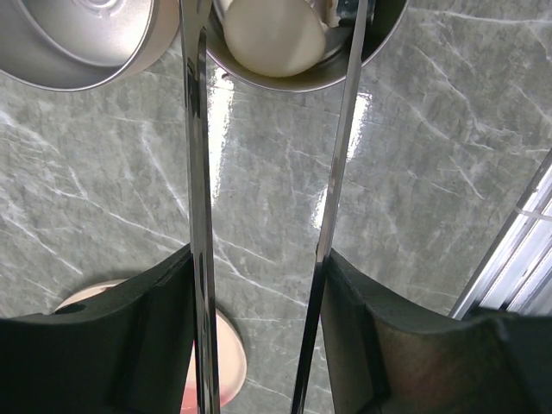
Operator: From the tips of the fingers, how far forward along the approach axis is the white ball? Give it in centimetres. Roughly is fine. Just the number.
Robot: 11
